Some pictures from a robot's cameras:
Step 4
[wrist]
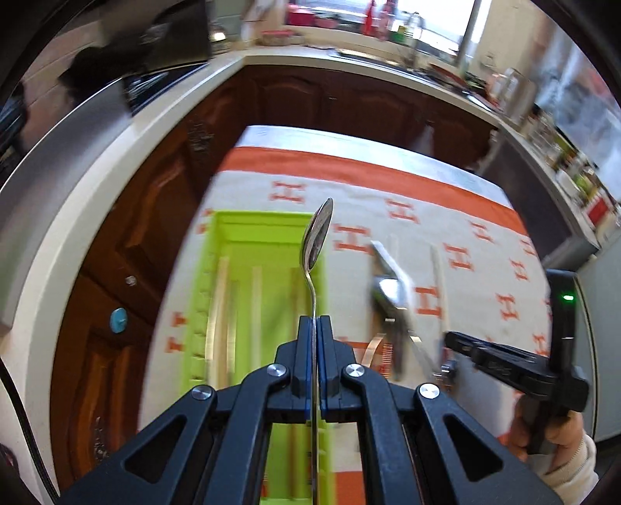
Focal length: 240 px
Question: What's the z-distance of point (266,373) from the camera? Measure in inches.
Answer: 3.1in

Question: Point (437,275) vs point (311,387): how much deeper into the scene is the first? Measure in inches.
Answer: 8.5in

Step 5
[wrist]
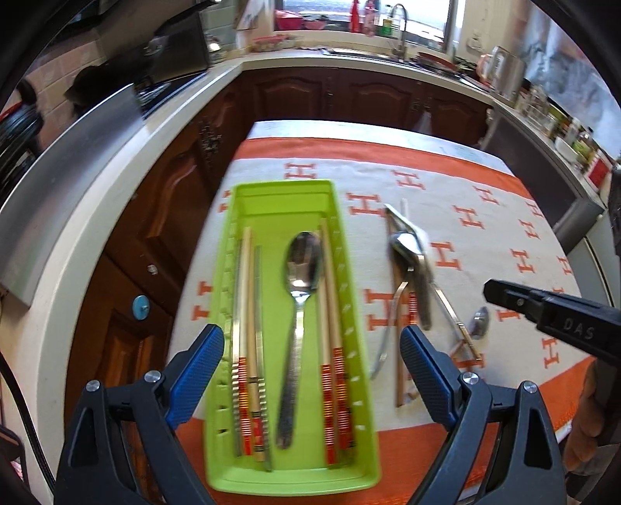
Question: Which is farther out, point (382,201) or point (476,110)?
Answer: point (476,110)

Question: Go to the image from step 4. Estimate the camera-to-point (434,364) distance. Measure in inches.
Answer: 9.0in

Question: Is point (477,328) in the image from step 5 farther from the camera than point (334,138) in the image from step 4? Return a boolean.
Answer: false

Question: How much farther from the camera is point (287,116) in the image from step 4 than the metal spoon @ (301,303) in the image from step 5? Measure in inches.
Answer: 22.4in

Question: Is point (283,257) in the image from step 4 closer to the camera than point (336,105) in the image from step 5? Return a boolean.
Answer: true

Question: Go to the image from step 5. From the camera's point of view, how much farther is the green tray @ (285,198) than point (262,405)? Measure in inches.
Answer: 4.2in

